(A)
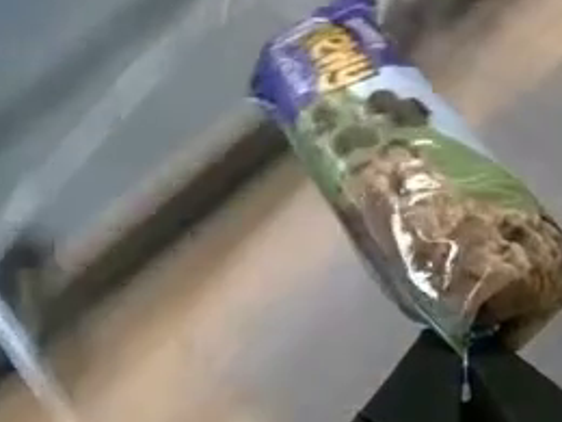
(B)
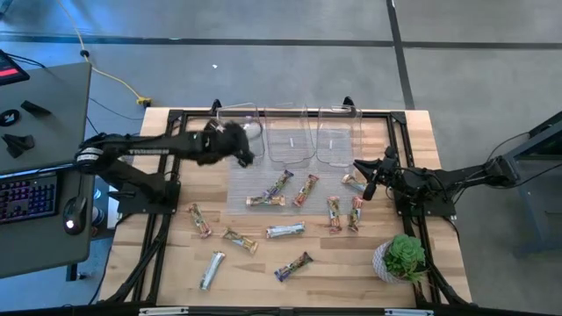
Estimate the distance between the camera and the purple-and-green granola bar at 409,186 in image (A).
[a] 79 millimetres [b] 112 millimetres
b
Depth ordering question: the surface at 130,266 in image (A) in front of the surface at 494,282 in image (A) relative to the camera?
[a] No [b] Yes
a
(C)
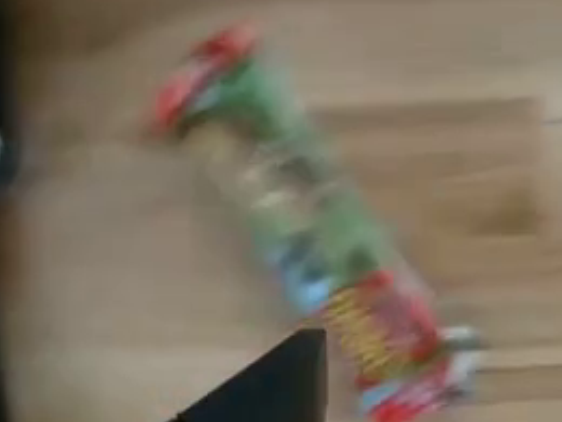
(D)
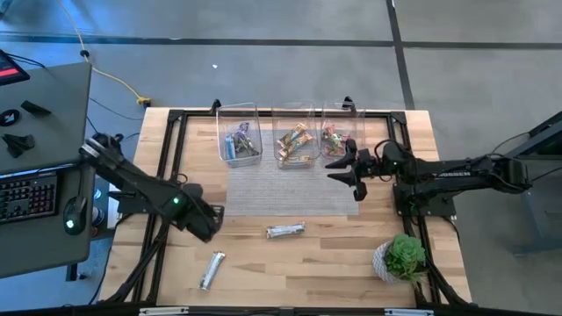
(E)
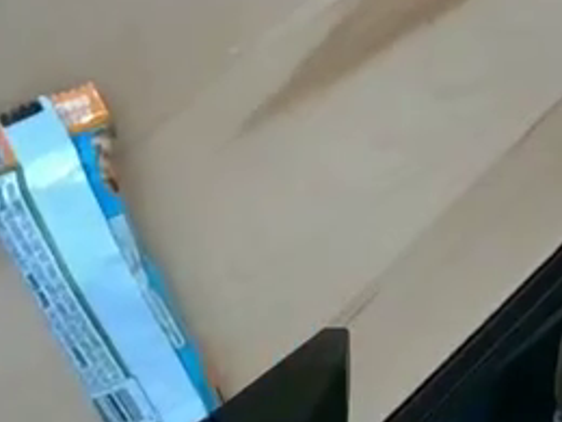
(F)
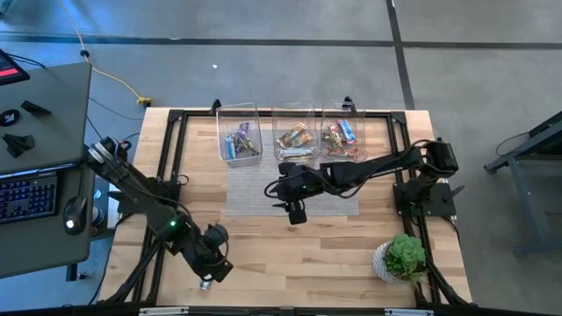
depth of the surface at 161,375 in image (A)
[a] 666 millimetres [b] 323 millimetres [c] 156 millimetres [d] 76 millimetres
b
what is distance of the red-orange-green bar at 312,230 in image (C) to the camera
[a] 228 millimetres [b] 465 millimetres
a
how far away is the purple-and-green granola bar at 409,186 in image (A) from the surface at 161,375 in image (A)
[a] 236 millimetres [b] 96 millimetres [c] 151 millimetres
a
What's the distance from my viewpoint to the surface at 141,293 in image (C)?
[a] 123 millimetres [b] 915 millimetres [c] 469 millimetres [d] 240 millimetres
d
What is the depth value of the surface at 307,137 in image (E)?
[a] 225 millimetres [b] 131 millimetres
a
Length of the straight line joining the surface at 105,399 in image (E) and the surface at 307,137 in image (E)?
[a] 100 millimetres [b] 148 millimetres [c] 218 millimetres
a
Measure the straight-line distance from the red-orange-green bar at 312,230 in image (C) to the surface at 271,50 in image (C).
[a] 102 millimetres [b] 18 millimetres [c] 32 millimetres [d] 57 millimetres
d
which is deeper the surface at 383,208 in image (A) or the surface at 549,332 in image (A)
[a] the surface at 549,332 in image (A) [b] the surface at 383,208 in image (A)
a
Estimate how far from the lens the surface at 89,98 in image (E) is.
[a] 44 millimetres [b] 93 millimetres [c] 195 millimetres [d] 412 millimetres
c
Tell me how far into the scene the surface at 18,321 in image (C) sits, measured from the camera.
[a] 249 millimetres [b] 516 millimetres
a
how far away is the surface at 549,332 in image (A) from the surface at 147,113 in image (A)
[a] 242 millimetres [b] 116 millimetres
a
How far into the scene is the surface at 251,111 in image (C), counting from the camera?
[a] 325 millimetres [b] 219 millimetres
b
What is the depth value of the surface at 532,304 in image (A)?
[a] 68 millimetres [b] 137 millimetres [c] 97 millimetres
c
